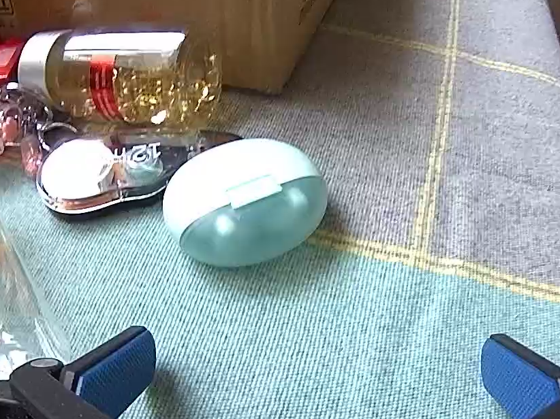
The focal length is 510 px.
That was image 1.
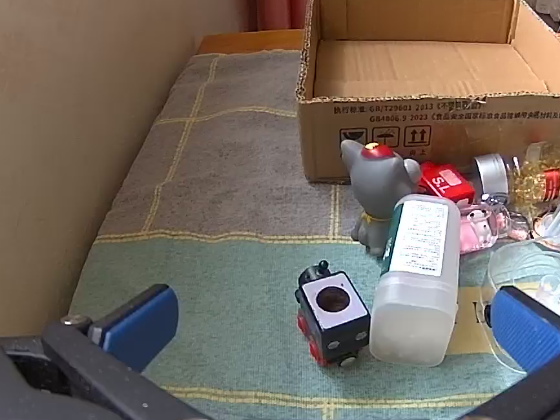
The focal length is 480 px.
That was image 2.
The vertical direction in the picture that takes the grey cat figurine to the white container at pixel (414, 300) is down.
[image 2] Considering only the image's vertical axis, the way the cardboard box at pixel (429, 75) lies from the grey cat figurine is up.
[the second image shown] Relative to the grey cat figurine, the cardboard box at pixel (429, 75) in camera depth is farther.
